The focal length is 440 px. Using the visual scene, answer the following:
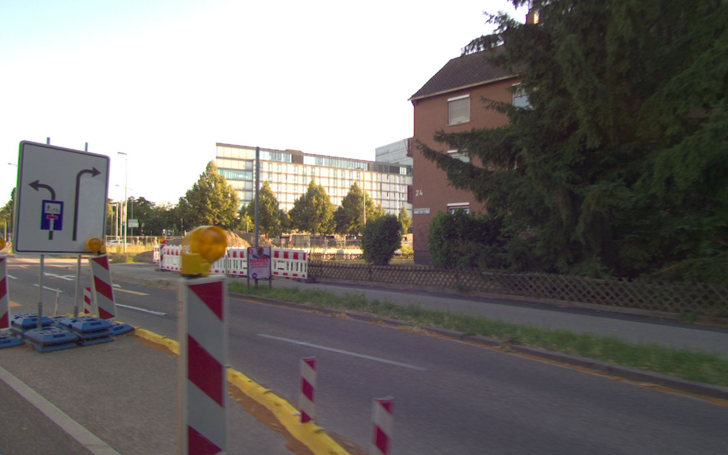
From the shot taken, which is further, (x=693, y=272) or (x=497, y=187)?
(x=497, y=187)

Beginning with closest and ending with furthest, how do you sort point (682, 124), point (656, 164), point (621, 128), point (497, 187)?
1. point (682, 124)
2. point (656, 164)
3. point (621, 128)
4. point (497, 187)

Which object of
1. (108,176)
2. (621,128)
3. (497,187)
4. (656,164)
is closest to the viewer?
(108,176)

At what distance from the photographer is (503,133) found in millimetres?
13687

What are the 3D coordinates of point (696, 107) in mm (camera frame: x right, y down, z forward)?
(6637, -2339, 9305)

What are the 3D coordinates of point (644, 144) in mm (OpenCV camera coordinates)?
(6872, -1996, 11358)

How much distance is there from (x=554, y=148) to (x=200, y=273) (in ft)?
43.1

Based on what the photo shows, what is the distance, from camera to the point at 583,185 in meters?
12.0

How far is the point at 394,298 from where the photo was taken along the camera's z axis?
1135 cm

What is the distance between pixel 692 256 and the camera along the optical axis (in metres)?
10.2

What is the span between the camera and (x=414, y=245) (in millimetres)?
25065

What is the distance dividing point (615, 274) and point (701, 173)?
2386 millimetres

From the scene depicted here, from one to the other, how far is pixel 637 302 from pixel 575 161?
380cm

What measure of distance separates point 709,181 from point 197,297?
12401 millimetres

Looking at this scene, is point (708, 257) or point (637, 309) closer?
point (637, 309)

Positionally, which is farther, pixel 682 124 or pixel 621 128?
pixel 621 128

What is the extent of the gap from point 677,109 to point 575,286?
431cm

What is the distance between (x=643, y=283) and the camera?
34.7 feet

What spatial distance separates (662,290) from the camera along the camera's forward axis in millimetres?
8498

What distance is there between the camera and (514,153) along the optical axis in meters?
13.0

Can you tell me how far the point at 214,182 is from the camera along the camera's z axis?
73.8 metres

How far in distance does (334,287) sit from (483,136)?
685 centimetres

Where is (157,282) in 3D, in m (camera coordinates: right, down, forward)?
(-7.10, 1.84, 14.71)
